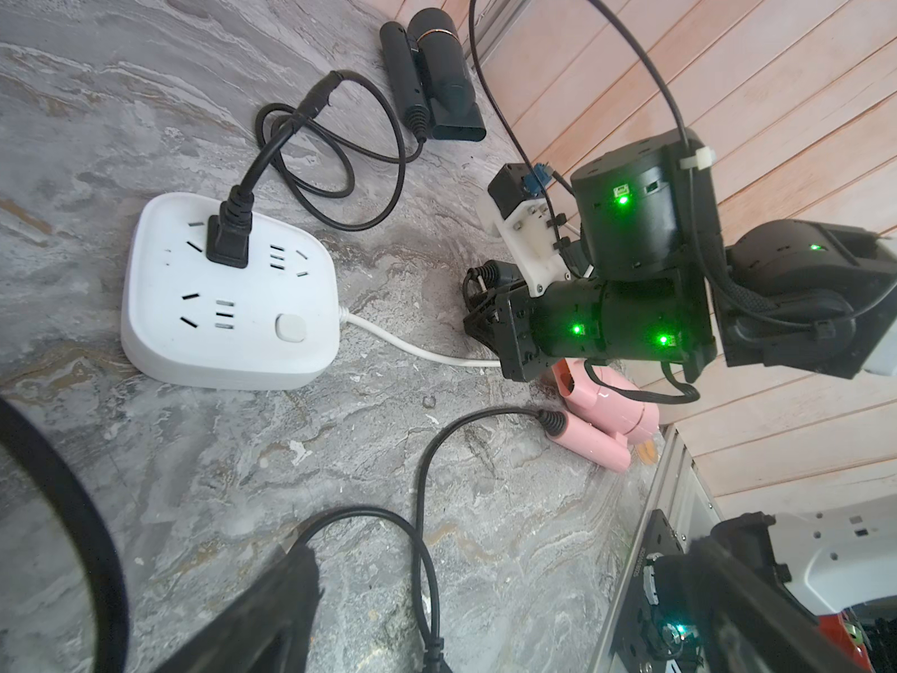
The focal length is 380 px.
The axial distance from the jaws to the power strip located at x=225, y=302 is 12.1 centimetres.
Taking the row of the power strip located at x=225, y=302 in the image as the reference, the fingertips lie below it.
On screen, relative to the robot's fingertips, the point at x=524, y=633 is lower.
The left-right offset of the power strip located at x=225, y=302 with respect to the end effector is 14.4 centimetres to the left.
